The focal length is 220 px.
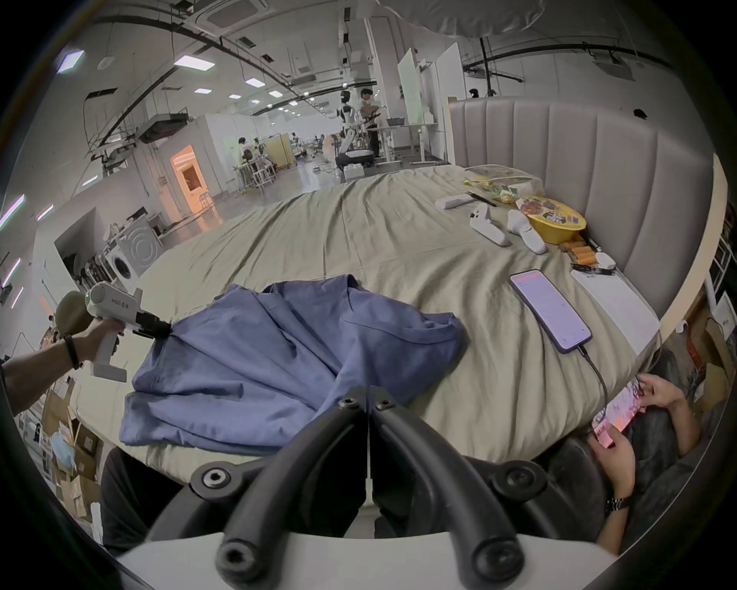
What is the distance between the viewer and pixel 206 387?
0.802 feet

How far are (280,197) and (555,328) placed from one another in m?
4.02

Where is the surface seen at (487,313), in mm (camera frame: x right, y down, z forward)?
(172, 26, 286)

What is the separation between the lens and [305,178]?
4.23m

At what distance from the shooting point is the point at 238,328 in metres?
0.31

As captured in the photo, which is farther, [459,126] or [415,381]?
[459,126]

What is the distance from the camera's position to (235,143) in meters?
4.94

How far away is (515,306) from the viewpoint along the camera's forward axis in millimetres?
283

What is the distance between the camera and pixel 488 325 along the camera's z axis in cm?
27.1

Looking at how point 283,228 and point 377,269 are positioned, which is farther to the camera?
point 283,228

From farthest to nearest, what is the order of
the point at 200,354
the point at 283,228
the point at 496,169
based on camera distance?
the point at 283,228 → the point at 496,169 → the point at 200,354

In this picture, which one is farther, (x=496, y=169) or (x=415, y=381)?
(x=496, y=169)

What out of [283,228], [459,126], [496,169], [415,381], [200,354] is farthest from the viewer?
[459,126]

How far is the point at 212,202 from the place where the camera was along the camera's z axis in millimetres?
5166

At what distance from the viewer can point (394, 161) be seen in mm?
3468

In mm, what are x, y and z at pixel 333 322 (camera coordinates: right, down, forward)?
(-51, 40, 317)

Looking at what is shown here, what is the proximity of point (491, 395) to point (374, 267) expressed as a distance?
0.29 m

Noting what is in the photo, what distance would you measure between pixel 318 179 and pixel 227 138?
14.718 ft

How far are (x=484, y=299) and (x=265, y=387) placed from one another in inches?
13.35

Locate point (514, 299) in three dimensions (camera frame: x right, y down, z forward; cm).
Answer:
(22.8, 0.7, 29.4)

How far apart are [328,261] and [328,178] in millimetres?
3872

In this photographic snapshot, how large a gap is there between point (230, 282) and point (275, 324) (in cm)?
26.9

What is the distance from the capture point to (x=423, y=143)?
3.46 m
